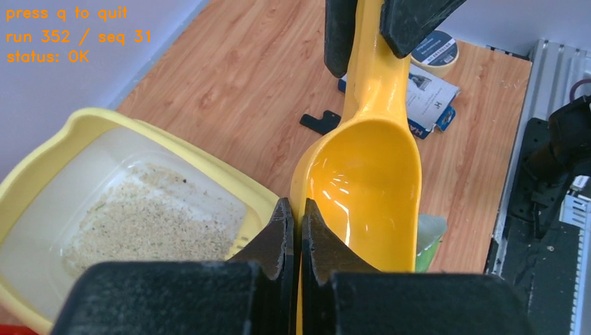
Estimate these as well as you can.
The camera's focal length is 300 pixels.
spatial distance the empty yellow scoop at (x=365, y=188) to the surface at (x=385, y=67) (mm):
59
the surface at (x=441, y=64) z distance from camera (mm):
561
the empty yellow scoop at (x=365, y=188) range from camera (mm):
152
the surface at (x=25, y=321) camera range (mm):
304
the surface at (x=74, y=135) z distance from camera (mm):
405
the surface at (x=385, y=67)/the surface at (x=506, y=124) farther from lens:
surface at (x=506, y=124)
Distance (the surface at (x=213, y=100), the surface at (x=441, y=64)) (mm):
439
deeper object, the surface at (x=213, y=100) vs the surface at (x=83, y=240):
surface at (x=213, y=100)
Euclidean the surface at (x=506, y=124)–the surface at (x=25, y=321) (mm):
740
